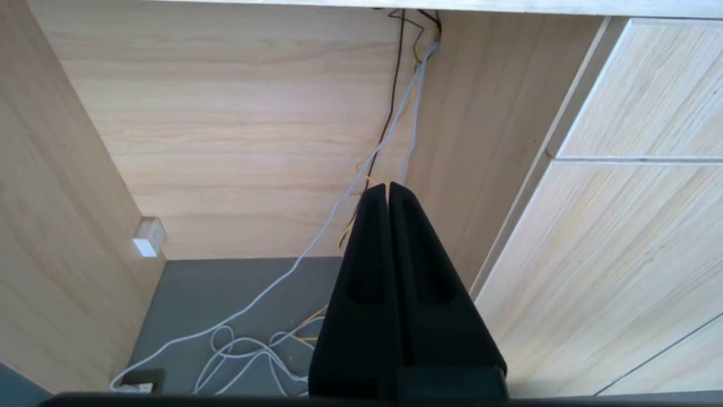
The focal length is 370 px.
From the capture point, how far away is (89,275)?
838 mm

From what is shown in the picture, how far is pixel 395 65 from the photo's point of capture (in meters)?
0.760

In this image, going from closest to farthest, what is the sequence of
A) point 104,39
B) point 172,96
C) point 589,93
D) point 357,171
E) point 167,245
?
point 589,93
point 104,39
point 172,96
point 357,171
point 167,245

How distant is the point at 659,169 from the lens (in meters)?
0.375

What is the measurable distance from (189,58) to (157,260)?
2.060 ft

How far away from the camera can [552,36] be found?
34.5 centimetres

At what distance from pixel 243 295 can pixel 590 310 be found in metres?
0.874

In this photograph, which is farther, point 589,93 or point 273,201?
point 273,201

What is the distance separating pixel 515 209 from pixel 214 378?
879 millimetres

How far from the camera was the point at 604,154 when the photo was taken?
1.161 feet

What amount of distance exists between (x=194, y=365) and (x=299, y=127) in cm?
66.7

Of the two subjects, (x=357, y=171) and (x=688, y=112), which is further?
(x=357, y=171)

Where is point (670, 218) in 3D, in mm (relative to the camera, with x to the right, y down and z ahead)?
(358, 3, 437)

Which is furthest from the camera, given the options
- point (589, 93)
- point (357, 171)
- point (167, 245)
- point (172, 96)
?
point (167, 245)

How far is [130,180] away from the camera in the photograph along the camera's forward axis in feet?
3.126

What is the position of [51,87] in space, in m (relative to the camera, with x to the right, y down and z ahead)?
(-0.578, -0.242, 0.723)

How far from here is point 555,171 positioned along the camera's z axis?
0.365m

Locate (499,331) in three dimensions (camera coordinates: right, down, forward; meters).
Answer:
(0.227, 0.187, 0.612)

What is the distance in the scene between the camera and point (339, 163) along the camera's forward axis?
939 mm

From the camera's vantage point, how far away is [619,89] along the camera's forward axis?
0.997 feet

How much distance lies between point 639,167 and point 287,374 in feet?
2.914

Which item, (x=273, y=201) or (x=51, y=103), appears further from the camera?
(x=273, y=201)

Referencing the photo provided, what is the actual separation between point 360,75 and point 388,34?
0.095 meters
